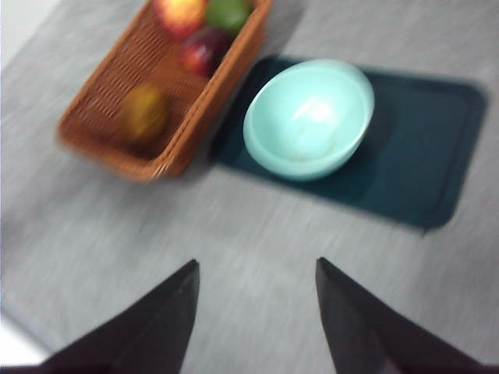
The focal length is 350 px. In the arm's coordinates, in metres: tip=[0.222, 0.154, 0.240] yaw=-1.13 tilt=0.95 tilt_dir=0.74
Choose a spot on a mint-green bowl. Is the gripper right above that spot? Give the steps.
Mint-green bowl: pixel (309, 118)
Spot straight below the gripper: (349, 341)
Error right in the picture ≈ -0.012 m
Error up in the picture ≈ 0.225 m
Picture right, in the arm's axes = (cos(yaw), sin(yaw)) = (cos(-1.13), sin(-1.13)) = (0.427, -0.904)
Picture up, in the arm's axes = (-sin(yaw), cos(yaw)) = (0.904, 0.427)
Move = error right * picture right + error up * picture up = -0.012 * (0.427, -0.904) + 0.225 * (0.904, 0.427) = (0.198, 0.107) m
New position = tip + move = (0.222, 0.154) + (0.198, 0.107) = (0.420, 0.261) m
Length of the move = sqrt(0.198^2 + 0.107^2) = 0.225 m
Lined up (within 0.02 m)? 0.225 >= 0.02, so no
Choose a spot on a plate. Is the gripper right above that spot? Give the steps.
Plate: pixel (421, 148)
Spot straight below the gripper: (349, 341)
Error right in the picture ≈ 0.092 m
Error up in the picture ≈ 0.171 m
Picture right, in the arm's axes = (cos(yaw), sin(yaw)) = (cos(-1.13), sin(-1.13)) = (0.427, -0.904)
Picture up, in the arm's axes = (-sin(yaw), cos(yaw)) = (0.904, 0.427)
Move = error right * picture right + error up * picture up = 0.092 * (0.427, -0.904) + 0.171 * (0.904, 0.427) = (0.194, -0.010) m
New position = tip + move = (0.222, 0.154) + (0.194, -0.010) = (0.416, 0.144) m
Length of the move = sqrt(0.194^2 + (-0.010)^2) = 0.194 m
Lined up (within 0.02 m)? 0.194 >= 0.02, so no
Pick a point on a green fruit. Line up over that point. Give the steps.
Green fruit: pixel (228, 12)
Spot straight below the gripper: (349, 341)
Error right in the picture ≈ -0.089 m
Error up in the picture ≈ 0.363 m
Picture right, in the arm's axes = (cos(yaw), sin(yaw)) = (cos(-1.13), sin(-1.13)) = (0.427, -0.904)
Picture up, in the arm's axes = (-sin(yaw), cos(yaw)) = (0.904, 0.427)
Move = error right * picture right + error up * picture up = -0.089 * (0.427, -0.904) + 0.363 * (0.904, 0.427) = (0.290, 0.235) m
New position = tip + move = (0.222, 0.154) + (0.290, 0.235) = (0.512, 0.389) m
Length of the move = sqrt(0.290^2 + 0.235^2) = 0.373 m
Already lined up (within 0.02 m)? 0.373 >= 0.02, so no
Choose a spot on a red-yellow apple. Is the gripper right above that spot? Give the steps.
Red-yellow apple: pixel (181, 12)
Spot straight below the gripper: (349, 341)
Error right in the picture ≈ -0.154 m
Error up in the picture ≈ 0.387 m
Picture right, in the arm's axes = (cos(yaw), sin(yaw)) = (cos(-1.13), sin(-1.13)) = (0.427, -0.904)
Picture up, in the arm's axes = (-sin(yaw), cos(yaw)) = (0.904, 0.427)
Move = error right * picture right + error up * picture up = -0.154 * (0.427, -0.904) + 0.387 * (0.904, 0.427) = (0.284, 0.304) m
New position = tip + move = (0.222, 0.154) + (0.284, 0.304) = (0.506, 0.458) m
Length of the move = sqrt(0.284^2 + 0.304^2) = 0.416 m
Lined up (within 0.02 m)? 0.416 >= 0.02, so no
